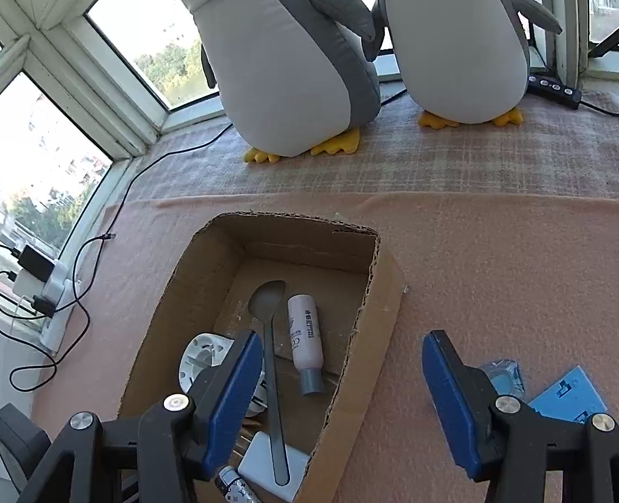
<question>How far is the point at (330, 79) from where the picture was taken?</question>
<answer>I'd say 0.292 m.</answer>
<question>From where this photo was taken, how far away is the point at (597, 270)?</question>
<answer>It's about 0.173 m away.</answer>
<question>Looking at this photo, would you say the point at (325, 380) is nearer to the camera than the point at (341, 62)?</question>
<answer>Yes.</answer>
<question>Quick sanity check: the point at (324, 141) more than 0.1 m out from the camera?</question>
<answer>Yes.</answer>
